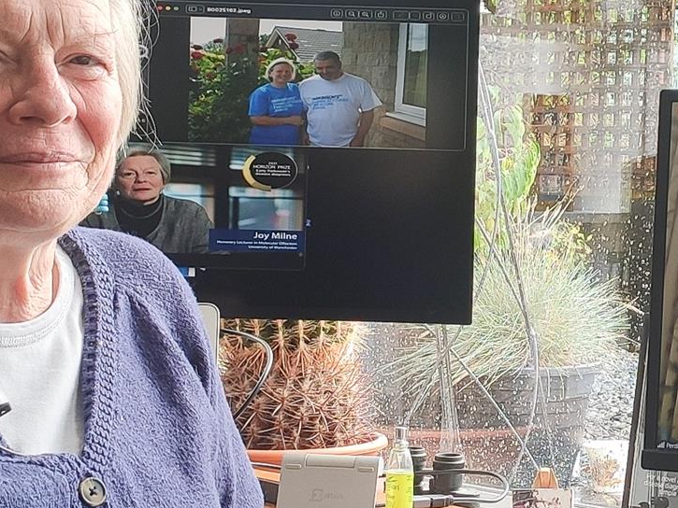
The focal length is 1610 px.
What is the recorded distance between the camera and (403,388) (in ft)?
7.78

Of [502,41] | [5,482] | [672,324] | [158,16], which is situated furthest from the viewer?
[502,41]

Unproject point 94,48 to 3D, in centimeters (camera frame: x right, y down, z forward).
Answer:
(-21, -18, 137)

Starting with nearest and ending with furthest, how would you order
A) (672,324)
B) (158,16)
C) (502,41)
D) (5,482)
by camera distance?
(5,482) → (672,324) → (158,16) → (502,41)

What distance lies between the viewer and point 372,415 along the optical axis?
239 centimetres

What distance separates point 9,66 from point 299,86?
0.60m

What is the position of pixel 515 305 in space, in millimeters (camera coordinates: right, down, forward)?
(243, 71, 2229)

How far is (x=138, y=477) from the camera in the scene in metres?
1.32

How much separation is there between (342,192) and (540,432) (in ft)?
1.74

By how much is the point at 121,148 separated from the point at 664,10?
845 millimetres

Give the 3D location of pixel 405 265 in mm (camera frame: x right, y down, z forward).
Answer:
(77, 13, 1887)

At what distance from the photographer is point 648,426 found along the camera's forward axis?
1532 millimetres

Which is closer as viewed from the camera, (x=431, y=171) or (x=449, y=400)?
(x=431, y=171)

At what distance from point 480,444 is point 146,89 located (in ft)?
2.44

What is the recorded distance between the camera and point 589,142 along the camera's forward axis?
2146mm

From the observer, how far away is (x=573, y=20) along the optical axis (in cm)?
217

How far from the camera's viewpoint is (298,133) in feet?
6.14

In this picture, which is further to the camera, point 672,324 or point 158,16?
point 158,16

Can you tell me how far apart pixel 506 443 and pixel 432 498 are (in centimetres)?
31

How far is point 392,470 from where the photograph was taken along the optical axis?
1.98m

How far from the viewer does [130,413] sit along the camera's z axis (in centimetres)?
135

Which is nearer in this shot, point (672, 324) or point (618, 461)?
point (672, 324)

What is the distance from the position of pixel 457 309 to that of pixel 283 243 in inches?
8.5
